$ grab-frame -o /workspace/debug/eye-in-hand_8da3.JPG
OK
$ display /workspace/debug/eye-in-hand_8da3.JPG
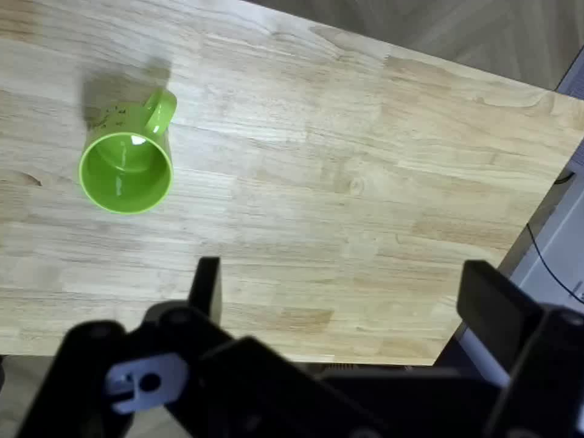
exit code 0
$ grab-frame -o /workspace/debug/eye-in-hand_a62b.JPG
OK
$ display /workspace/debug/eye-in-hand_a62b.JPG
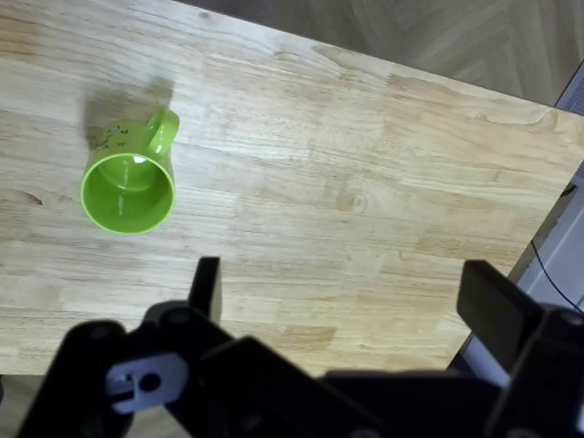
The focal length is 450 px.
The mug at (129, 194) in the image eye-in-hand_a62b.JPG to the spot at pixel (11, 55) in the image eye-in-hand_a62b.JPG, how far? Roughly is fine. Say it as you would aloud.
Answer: Seventeen centimetres.
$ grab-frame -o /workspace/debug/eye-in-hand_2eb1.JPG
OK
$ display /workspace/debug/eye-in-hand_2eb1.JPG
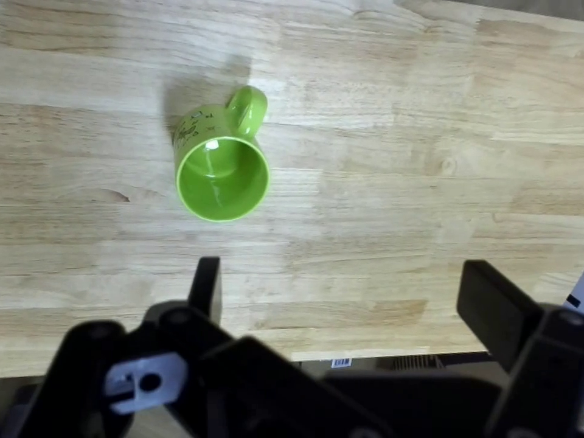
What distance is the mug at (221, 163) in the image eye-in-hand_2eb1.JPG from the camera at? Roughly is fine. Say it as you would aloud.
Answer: Forty-eight centimetres.
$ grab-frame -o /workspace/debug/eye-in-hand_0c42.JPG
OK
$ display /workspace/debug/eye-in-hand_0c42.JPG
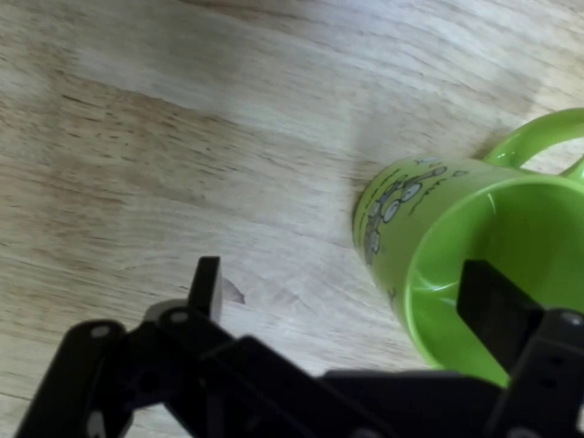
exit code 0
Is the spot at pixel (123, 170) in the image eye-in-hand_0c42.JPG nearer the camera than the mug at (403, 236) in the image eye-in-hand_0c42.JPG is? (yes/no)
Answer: No.
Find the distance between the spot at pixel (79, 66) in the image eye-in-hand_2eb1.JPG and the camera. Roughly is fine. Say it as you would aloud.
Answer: Forty centimetres.
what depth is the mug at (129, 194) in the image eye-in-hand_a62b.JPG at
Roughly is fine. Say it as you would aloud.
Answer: Forty-eight centimetres.
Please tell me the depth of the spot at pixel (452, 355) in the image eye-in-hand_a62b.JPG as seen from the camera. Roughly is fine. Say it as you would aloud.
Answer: Eighty-three centimetres.
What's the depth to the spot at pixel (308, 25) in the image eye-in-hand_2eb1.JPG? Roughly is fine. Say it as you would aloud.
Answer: Forty-four centimetres.
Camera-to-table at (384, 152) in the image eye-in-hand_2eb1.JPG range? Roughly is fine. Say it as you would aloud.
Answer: Fifty-four centimetres.
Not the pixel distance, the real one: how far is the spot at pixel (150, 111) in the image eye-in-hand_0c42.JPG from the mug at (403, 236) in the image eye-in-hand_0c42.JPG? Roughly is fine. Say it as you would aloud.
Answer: Fifteen centimetres.
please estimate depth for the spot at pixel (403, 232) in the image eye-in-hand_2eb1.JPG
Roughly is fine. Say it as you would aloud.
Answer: Sixty-one centimetres.
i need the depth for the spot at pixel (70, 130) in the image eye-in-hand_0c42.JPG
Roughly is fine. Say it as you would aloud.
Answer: Twenty-four centimetres.
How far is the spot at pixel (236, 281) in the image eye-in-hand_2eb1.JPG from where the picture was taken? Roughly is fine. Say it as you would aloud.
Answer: Fifty-eight centimetres.
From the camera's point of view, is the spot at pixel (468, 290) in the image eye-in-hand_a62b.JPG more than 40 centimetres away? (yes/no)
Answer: No.
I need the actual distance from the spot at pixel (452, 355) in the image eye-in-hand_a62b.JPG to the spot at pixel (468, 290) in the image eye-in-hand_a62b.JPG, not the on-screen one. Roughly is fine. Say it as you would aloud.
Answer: Seventy-four centimetres.
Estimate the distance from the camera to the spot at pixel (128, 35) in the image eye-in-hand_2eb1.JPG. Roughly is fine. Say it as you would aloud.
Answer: Forty centimetres.
